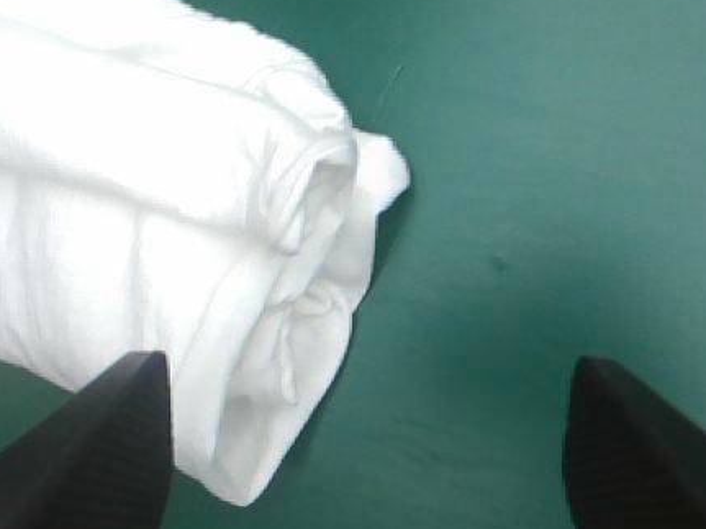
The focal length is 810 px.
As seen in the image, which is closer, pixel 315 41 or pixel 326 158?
pixel 326 158

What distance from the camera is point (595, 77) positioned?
0.237 metres

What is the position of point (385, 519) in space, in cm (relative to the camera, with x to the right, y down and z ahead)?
(1.0, 7.6, 24.9)

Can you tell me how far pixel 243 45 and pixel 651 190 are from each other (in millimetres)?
136

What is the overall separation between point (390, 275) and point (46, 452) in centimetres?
16.7

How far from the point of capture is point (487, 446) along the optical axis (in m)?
0.242

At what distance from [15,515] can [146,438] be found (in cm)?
3.3

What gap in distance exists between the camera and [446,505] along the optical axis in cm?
24.5

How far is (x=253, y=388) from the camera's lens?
24.1 centimetres

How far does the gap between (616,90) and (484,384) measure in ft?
0.312

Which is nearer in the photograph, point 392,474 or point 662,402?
point 662,402

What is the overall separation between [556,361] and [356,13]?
124 millimetres

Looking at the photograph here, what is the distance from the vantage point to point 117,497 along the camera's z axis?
0.101 m

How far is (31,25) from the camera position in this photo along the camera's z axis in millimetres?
273

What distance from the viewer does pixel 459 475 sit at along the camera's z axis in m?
0.244

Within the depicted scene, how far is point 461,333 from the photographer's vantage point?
24.5cm

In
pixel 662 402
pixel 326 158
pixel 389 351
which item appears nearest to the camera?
pixel 662 402

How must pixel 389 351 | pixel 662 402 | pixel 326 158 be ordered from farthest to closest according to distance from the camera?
pixel 389 351 → pixel 326 158 → pixel 662 402

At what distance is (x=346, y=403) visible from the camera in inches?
9.95

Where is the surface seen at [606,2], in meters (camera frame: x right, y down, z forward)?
(0.076, -0.078, 0.237)

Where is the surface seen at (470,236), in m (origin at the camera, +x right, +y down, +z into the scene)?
(0.036, -0.008, 0.245)

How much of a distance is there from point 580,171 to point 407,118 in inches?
2.16
